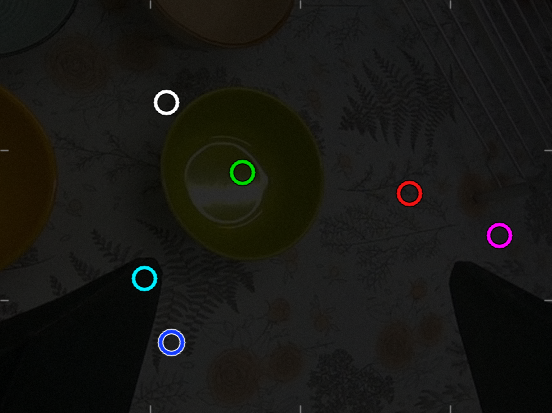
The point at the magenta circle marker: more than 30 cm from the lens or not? Yep
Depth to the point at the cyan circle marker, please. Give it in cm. 14.1 cm or so.
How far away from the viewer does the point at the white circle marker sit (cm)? The point at the white circle marker sits about 35.9 cm away.
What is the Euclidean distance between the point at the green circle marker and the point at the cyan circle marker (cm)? It's about 23.3 cm.
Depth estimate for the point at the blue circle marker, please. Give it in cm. About 34.1 cm.
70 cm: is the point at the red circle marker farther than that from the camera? Nope
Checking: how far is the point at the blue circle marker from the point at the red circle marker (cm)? 24.2 cm
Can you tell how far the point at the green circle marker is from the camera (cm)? Estimated at 36.9 cm.
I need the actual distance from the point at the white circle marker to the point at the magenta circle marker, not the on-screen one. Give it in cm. Straight line: 34.7 cm.
